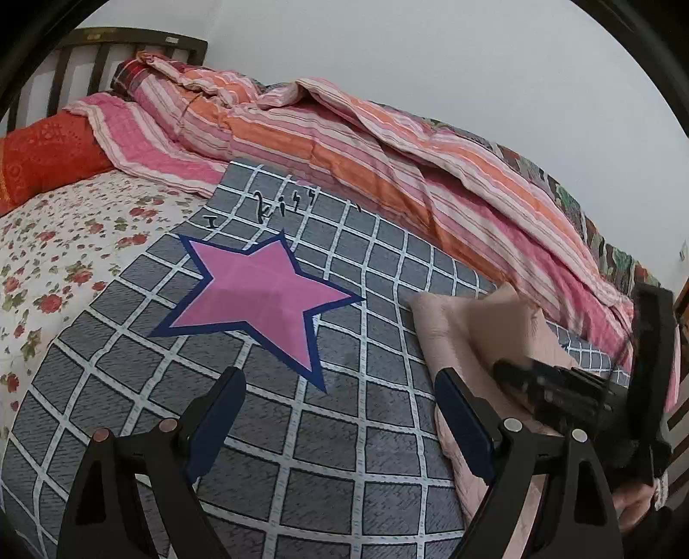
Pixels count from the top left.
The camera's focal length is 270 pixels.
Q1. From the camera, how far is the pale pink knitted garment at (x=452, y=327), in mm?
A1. 239 mm.

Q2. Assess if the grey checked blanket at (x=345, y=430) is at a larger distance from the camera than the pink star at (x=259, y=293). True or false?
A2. False.

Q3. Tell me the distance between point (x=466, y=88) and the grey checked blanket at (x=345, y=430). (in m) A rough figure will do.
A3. Just about 0.72 m.

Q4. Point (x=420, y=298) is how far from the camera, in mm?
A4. The camera is 257 mm from point (x=420, y=298).

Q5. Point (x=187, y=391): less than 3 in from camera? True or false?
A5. False.

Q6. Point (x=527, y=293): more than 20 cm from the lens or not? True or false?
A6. True.

